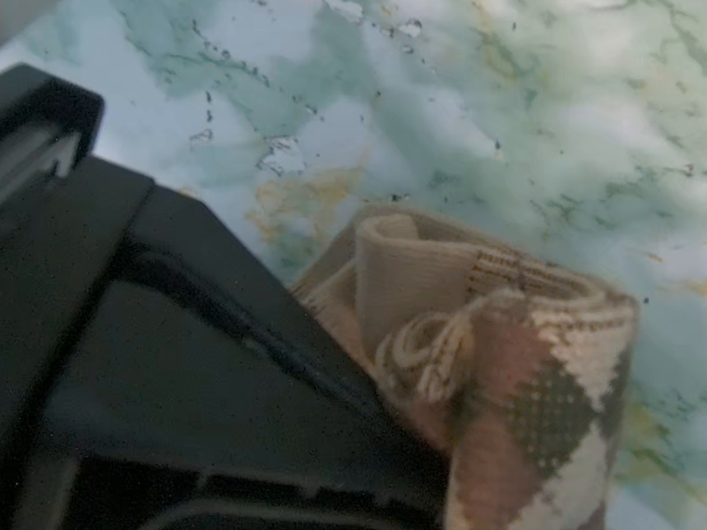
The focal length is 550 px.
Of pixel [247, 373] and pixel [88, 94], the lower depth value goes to pixel [247, 373].
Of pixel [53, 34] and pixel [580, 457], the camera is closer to pixel [580, 457].
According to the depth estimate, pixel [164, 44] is 0.156 m from the camera.
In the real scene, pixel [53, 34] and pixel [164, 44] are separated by 0.037 m, point to point.
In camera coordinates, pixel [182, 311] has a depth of 0.078 m.
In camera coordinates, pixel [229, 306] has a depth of 0.084 m.
